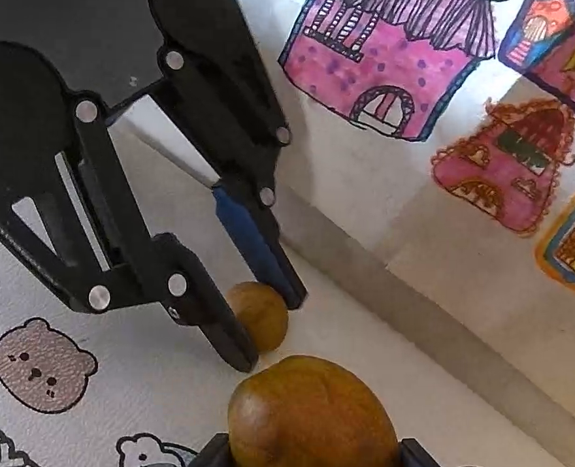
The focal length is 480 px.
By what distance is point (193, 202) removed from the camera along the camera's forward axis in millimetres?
243

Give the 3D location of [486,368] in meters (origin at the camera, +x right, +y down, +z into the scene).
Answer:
(0.098, 0.064, 0.219)

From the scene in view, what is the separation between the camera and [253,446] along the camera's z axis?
0.384ft

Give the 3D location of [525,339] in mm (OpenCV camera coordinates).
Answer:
(107, 44, 199)

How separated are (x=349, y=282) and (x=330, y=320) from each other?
24mm

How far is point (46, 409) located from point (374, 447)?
0.108 metres

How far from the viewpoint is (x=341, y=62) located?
0.632 feet

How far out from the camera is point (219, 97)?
0.599 ft

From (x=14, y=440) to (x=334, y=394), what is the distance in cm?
10.5

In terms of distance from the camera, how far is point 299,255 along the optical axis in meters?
0.245

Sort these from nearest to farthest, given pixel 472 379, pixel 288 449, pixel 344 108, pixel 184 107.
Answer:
pixel 288 449 → pixel 184 107 → pixel 344 108 → pixel 472 379

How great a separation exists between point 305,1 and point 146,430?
17.8 cm

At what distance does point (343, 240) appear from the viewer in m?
0.228

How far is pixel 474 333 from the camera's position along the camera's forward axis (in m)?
0.209

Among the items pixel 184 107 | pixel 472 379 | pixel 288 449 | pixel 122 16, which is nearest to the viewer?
pixel 288 449

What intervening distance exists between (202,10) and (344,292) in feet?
0.481

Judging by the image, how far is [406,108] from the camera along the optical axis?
186mm

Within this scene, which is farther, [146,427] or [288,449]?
[146,427]

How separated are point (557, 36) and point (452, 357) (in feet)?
0.515

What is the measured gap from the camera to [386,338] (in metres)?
0.229

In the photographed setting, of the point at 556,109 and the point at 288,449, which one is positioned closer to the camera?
the point at 288,449

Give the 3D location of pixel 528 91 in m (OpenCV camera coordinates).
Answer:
(0.086, -0.056, 0.160)
